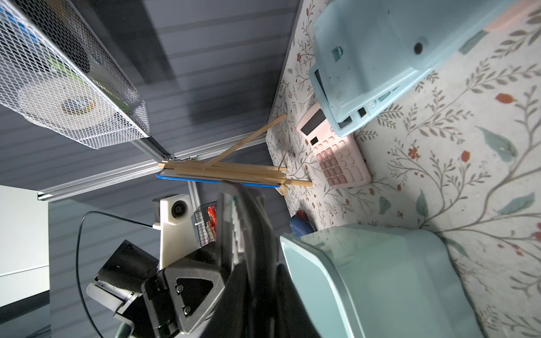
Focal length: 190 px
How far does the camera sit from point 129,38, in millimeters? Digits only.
348
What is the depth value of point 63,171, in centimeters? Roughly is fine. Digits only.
67
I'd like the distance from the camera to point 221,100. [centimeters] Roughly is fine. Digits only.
59
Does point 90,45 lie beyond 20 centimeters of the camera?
yes
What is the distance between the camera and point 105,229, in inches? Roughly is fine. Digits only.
30
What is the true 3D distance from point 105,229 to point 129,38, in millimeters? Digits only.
713
